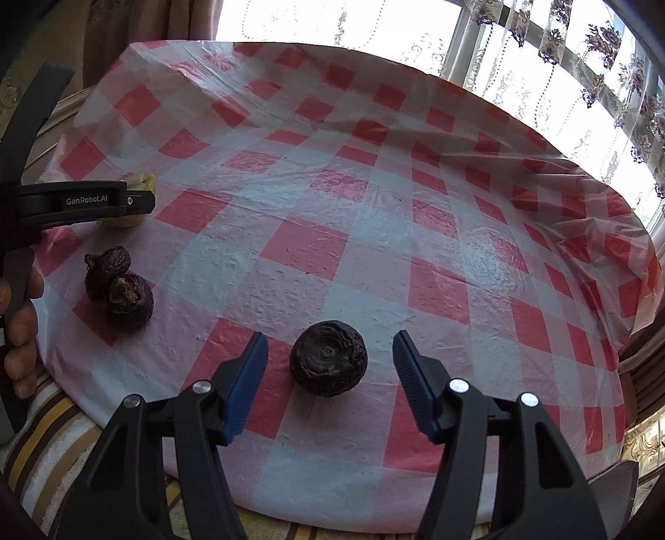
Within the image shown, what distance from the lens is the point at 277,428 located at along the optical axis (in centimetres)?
11.1

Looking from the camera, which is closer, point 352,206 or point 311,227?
point 311,227

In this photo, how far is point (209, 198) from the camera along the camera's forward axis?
0.221m

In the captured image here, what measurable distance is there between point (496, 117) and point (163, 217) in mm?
621

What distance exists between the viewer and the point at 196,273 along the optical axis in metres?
0.162

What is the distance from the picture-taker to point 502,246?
27.6 centimetres

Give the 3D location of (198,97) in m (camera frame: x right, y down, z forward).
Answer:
(-0.204, -0.271, 0.286)

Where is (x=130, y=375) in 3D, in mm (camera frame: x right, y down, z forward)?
(-116, 59, 106)

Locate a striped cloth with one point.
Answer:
[50,432]

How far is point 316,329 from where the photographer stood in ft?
0.433

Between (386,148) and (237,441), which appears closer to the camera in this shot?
(237,441)

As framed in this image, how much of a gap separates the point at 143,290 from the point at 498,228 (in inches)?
15.95

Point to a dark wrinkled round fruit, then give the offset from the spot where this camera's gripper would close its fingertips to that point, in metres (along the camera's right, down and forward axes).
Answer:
(328, 359), offset (-0.002, 0.005, -0.012)

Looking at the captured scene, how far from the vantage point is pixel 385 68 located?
0.397 m

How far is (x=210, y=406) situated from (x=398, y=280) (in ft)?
0.531

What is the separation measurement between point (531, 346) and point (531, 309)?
0.173 feet

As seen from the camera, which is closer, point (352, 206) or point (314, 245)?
point (314, 245)

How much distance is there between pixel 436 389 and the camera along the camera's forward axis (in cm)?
7.4

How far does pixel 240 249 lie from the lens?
0.185 m
